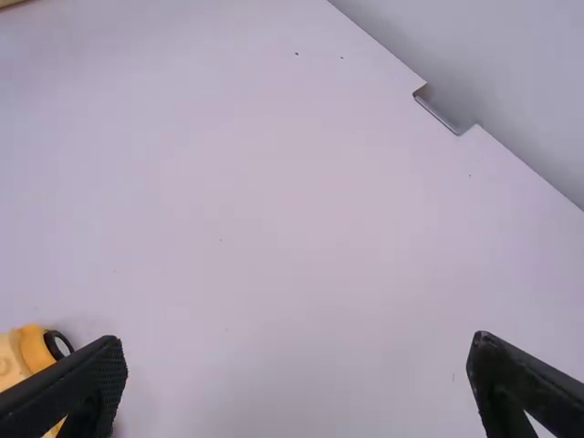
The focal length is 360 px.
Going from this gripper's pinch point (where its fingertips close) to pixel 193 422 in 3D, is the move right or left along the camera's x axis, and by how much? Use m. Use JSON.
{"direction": "left", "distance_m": 0.063}

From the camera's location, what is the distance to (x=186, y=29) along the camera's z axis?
1.208ft

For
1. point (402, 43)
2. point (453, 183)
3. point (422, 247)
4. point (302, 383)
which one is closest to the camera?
point (302, 383)

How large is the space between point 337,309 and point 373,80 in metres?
0.24

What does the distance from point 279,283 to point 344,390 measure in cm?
8.5

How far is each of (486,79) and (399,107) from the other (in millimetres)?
90

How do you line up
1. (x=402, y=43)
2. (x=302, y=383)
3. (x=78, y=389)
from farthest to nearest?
(x=402, y=43), (x=302, y=383), (x=78, y=389)

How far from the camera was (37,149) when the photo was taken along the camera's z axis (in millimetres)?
290

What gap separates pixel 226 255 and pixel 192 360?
3.00 inches

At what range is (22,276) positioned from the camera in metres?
0.25

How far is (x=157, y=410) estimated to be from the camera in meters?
0.22

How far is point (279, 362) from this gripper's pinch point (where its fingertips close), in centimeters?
15.8

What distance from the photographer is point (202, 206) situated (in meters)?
0.28

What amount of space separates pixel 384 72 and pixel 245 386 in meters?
0.33

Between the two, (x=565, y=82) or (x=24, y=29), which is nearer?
(x=565, y=82)

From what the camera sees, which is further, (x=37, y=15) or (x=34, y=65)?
(x=37, y=15)

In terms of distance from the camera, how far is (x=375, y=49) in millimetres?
390

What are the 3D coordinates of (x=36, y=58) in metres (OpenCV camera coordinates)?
(-0.239, -0.154, 0.331)

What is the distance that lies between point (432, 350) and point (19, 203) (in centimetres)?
32.7

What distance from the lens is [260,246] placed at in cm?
27.5

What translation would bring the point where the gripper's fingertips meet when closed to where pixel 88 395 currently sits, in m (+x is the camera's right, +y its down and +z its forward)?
(-0.047, 0.004, -0.015)

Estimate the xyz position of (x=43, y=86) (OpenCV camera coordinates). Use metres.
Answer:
(-0.224, -0.123, 0.318)

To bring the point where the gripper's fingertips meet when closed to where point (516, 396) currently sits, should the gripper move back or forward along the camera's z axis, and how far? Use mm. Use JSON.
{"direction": "back", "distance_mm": 20}

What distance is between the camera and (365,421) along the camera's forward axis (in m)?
0.23

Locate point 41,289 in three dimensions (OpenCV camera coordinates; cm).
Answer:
(-17.4, 4.6, 24.5)

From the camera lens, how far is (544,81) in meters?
0.31

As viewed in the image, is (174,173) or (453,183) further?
(453,183)
